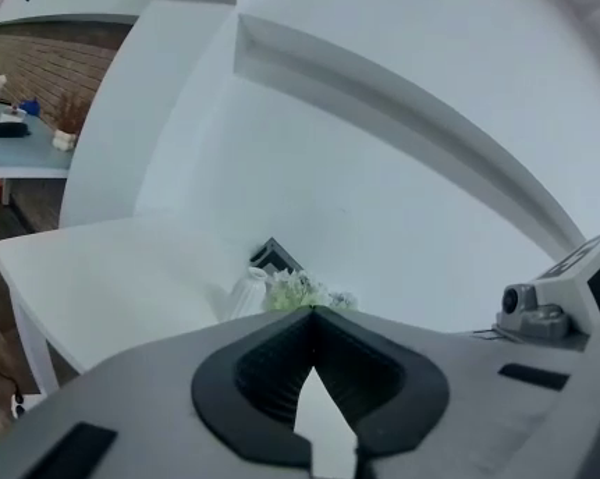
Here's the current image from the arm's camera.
Estimate how far from the lens point (429, 213) is. (Unit: cm) Write numbers in words. sixty-nine centimetres
Estimate how far point (237, 305) lies from point (297, 80) in the physical scene. (Unit: cm) Write numbers in words. seventy-two centimetres
What is the direct line distance between point (261, 167) and point (217, 100), in cm? Write numbers in words. thirty centimetres
